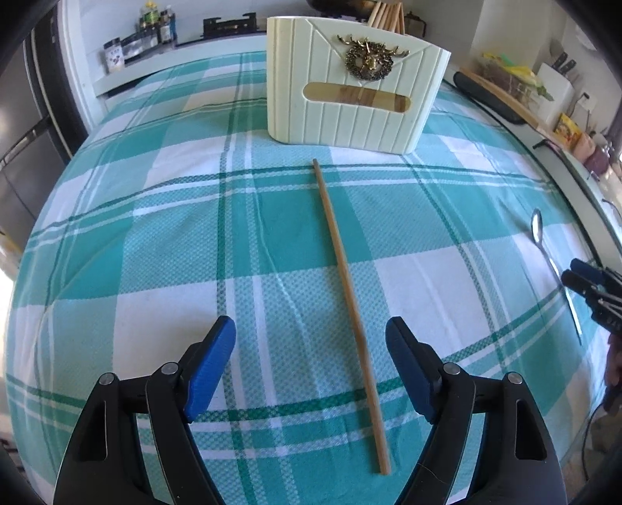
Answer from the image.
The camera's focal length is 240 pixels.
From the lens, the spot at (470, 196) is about 20.2 cm away.
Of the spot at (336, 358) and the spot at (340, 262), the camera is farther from the spot at (340, 262).
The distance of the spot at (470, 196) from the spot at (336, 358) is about 20.9 cm.
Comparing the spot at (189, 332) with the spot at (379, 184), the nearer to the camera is the spot at (189, 332).
